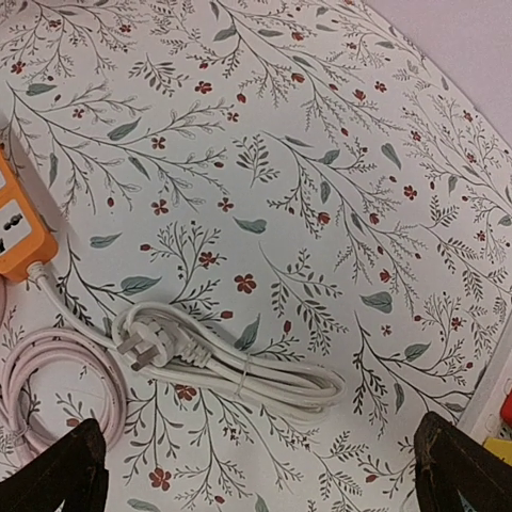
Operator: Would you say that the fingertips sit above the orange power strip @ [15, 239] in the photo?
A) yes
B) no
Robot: B
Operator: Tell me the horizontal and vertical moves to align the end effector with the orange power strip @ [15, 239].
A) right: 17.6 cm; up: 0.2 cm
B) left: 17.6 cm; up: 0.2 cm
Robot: B
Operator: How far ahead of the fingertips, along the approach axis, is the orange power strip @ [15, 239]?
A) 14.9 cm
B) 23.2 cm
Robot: A
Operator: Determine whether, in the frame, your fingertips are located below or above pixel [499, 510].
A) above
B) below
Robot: A
